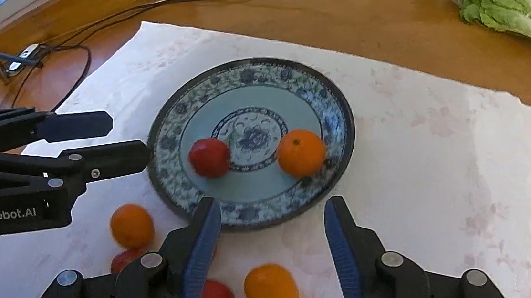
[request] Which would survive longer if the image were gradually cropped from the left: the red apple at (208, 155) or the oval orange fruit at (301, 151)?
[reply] The oval orange fruit.
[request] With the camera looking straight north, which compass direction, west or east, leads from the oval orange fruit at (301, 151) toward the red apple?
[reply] West.
